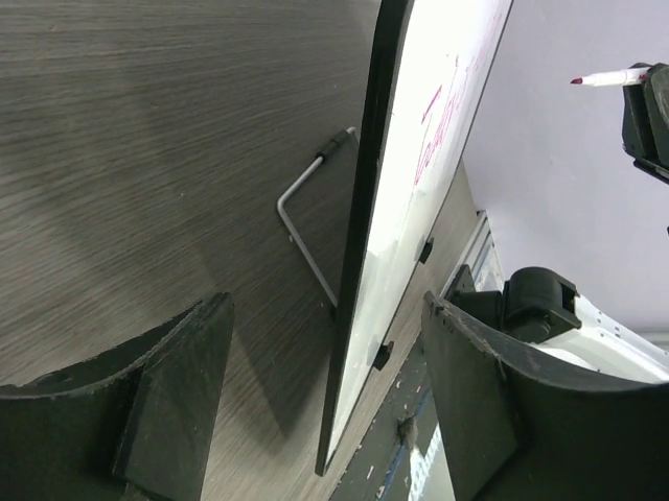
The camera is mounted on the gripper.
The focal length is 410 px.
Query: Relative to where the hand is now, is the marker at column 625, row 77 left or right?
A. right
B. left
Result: A
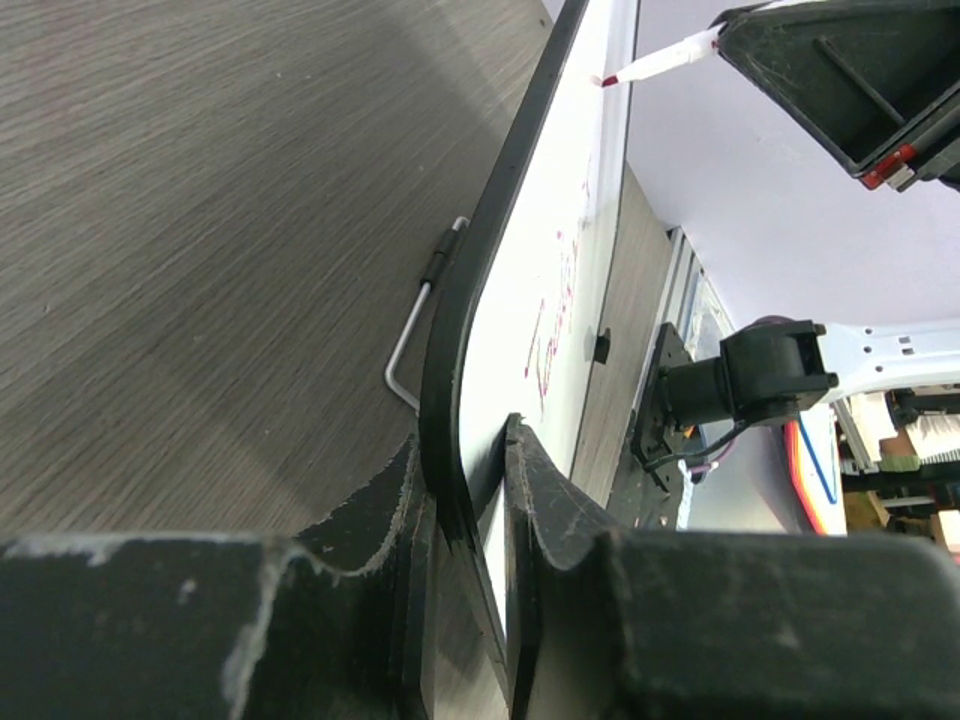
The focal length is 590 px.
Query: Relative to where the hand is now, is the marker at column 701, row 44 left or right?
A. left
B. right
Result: B
